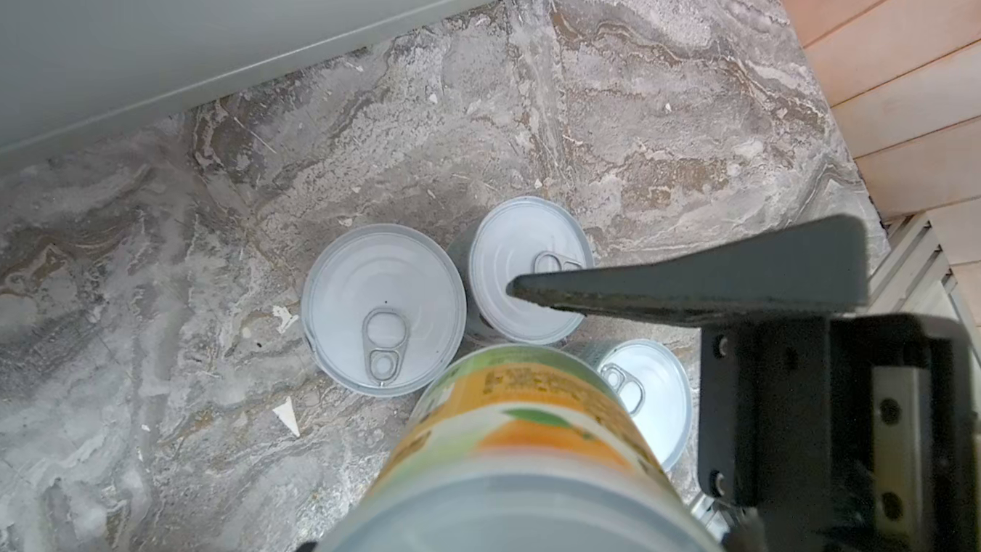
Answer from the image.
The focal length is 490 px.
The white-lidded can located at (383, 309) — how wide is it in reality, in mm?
The white-lidded can located at (383, 309): about 73mm.

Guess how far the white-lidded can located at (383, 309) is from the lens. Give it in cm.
Depth: 23cm.

